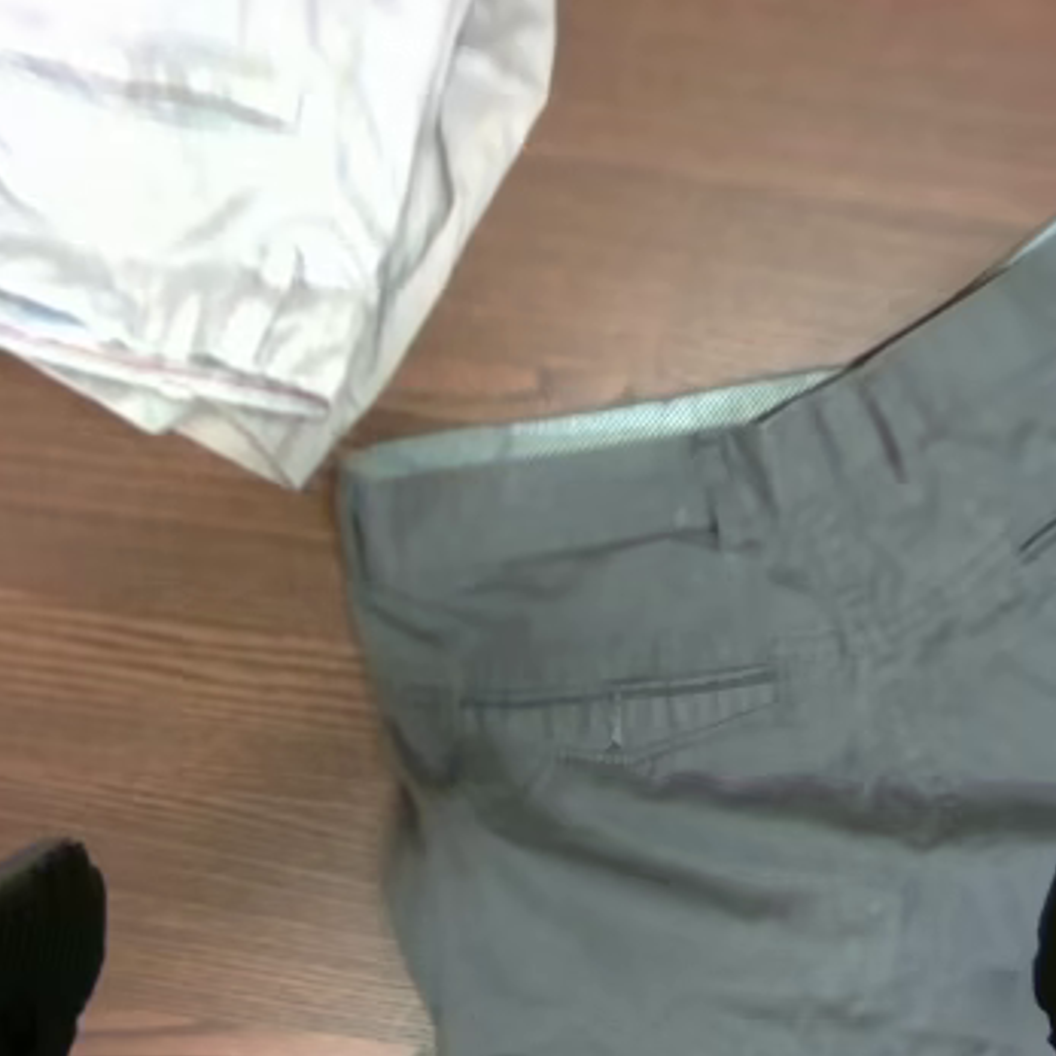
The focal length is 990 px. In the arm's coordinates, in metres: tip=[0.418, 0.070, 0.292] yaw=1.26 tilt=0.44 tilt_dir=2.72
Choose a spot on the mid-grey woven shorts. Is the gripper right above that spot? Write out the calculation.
Mid-grey woven shorts: pixel (1048, 591)
Where the gripper would land: (532, 611)
Gap right in the image ≈ 0.216 m
Gap up in the image ≈ 0.010 m
Image right, in the arm's axes = (cos(yaw), sin(yaw)) = (cos(1.26), sin(1.26)) = (0.306, 0.952)
Image up, in the arm's axes = (-sin(yaw), cos(yaw)) = (-0.952, 0.306)
Move = gap right · image right + gap up · image up = 0.216 · (0.306, 0.952) + 0.010 · (-0.952, 0.306) = (0.057, 0.209) m
New position = tip + move = (0.418, 0.070) + (0.057, 0.209) = (0.475, 0.279) m
Length of the move = √(0.057² + 0.209²) = 0.217 m
Lined up (within 0.02 m)? 0.217 ≥ 0.02, so no
